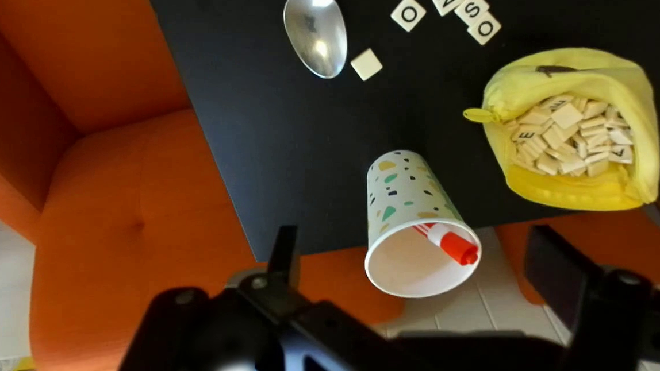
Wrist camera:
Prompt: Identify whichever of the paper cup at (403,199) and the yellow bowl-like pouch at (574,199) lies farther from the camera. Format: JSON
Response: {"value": "yellow bowl-like pouch"}

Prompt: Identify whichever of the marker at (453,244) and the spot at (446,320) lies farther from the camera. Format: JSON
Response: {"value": "spot at (446,320)"}

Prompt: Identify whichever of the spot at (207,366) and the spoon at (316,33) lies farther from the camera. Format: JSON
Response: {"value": "spoon at (316,33)"}

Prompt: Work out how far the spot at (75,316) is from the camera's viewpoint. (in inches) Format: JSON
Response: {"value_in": 25.3}

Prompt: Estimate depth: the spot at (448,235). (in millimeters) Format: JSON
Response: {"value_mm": 309}

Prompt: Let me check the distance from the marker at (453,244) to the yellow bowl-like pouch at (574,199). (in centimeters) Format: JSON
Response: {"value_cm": 14.9}

